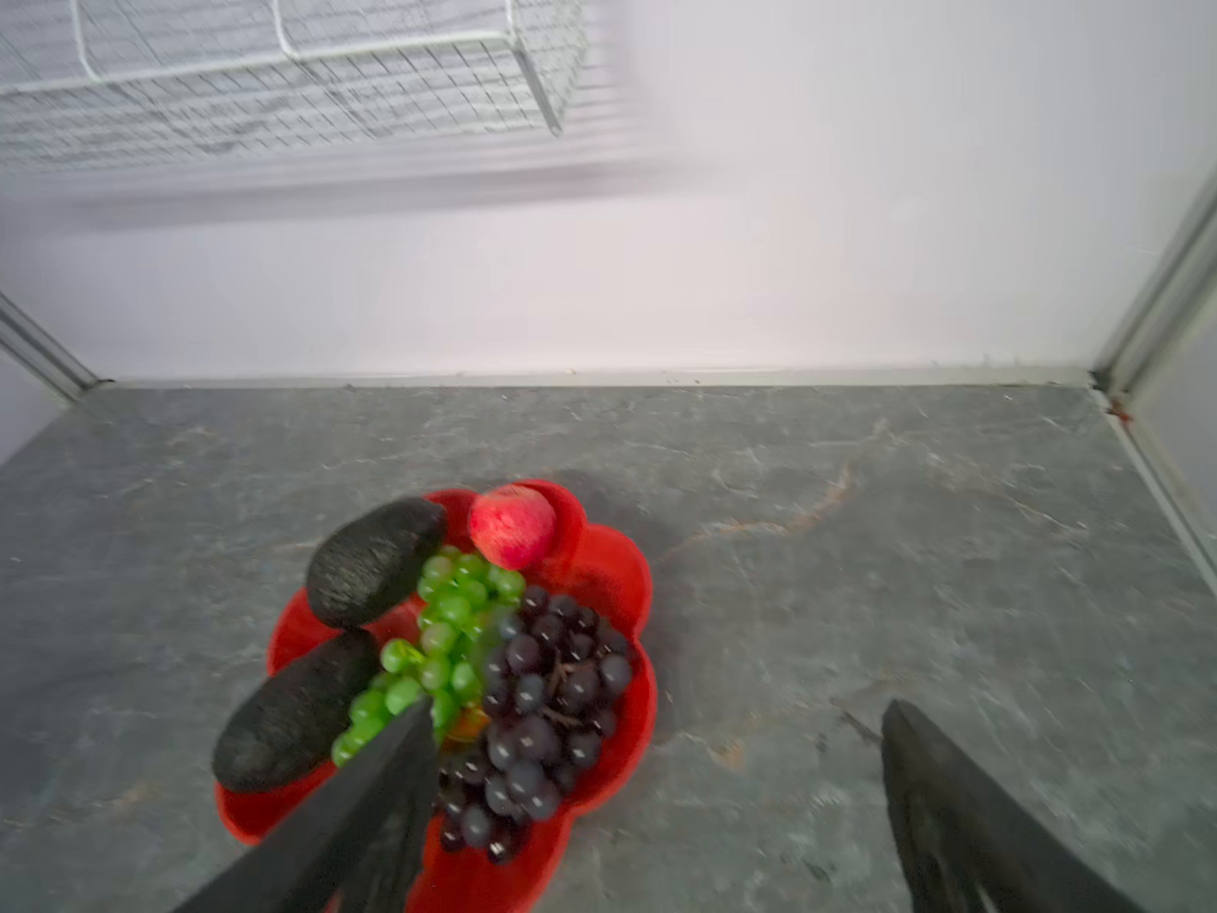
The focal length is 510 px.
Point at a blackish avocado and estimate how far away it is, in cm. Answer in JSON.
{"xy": [367, 562], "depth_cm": 31.5}
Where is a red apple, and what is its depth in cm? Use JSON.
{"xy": [514, 518], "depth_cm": 34.6}
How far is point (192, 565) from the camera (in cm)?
43.9
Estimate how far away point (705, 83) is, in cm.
37.7
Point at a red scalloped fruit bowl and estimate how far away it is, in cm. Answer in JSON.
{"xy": [595, 565], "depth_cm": 35.9}
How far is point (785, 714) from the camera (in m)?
0.312
